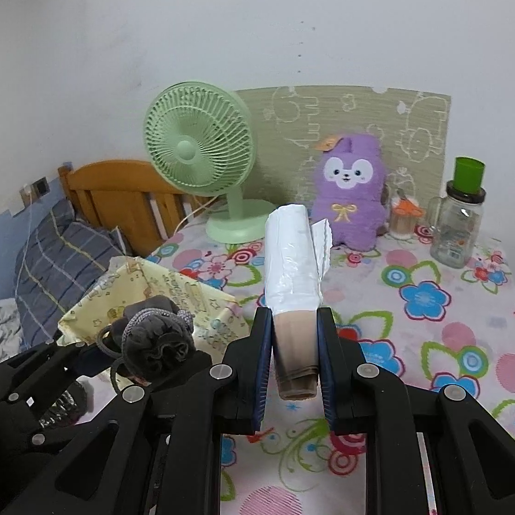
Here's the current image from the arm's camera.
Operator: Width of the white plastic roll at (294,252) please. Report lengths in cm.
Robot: 2.5 cm.
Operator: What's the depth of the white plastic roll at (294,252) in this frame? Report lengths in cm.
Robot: 13.7 cm.
